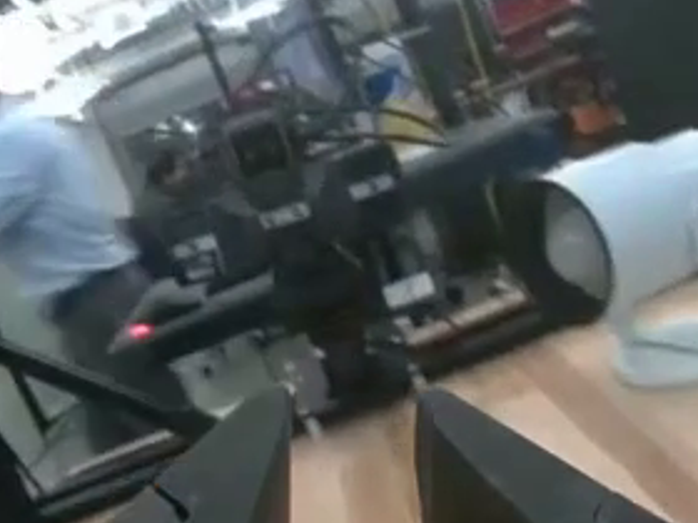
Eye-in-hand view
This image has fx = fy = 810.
Find out if point (542,210) is farther than 100cm from the camera
Reply YES or NO.
NO
Let me know the depth of point (250,325).
125.1cm
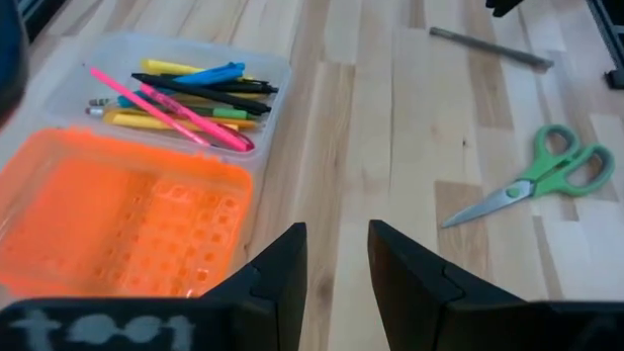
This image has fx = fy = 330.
Find out if point (15,318) is farther than 2cm from the camera
Reply YES or NO.
YES
Let me know the depth of point (262,45).
41.0cm
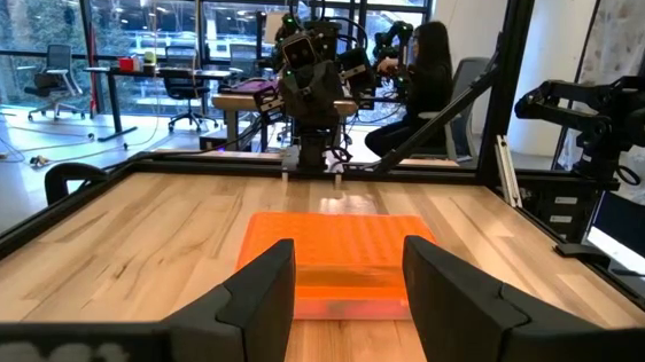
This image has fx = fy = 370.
Find out if point (271,301) is farther than 4.7cm from the camera
Reply YES or NO.
YES
Let me know the depth of point (59,174).
61.9cm
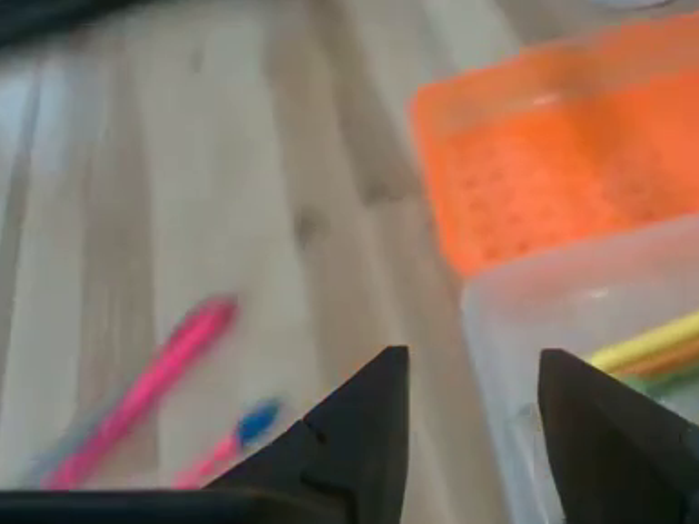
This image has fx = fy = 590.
Find out if point (547,370) is farther than 4cm from the camera
Reply YES or NO.
YES
Let me know the depth of point (284,40).
45.5cm
